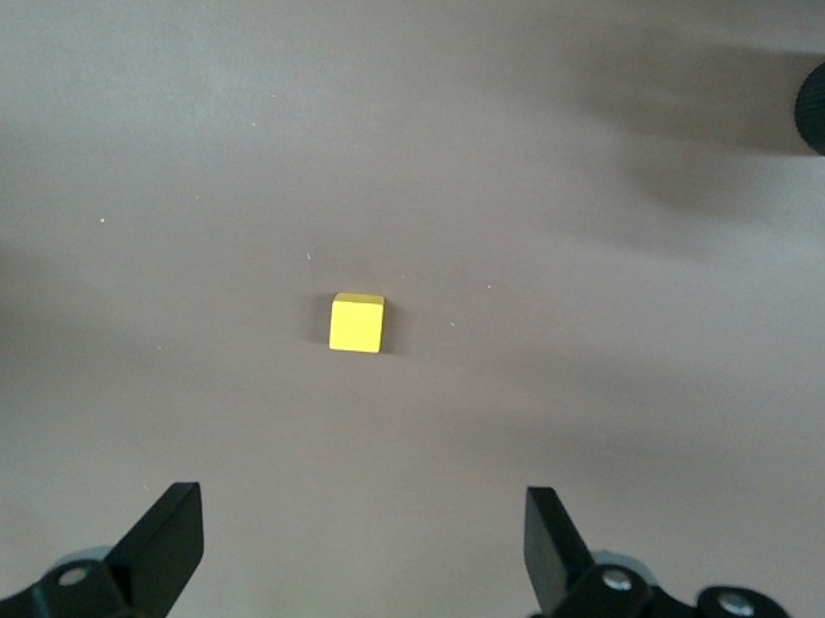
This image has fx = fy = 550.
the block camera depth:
54.3 cm
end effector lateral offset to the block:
3.3 cm left
